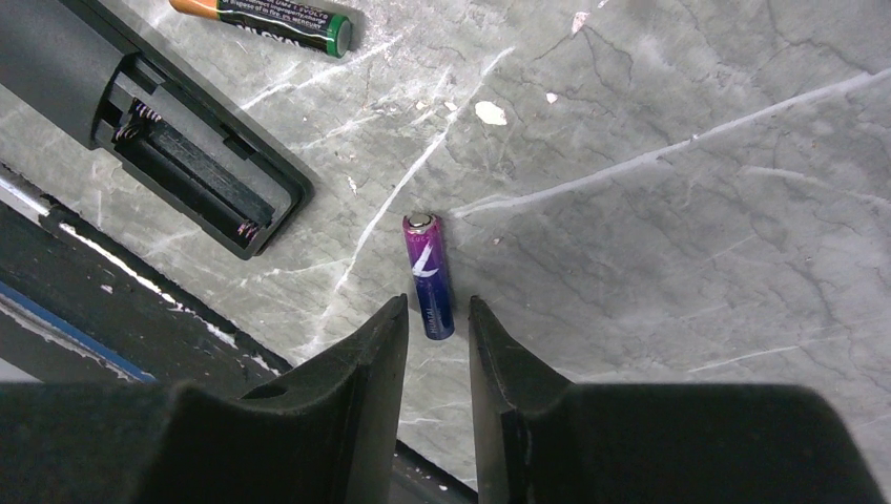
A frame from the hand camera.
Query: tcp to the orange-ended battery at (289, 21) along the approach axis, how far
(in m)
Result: 0.026 m
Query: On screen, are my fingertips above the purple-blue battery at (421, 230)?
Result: no
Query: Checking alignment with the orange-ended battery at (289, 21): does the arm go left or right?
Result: left
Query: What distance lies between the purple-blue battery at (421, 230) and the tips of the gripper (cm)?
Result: 3.2 cm
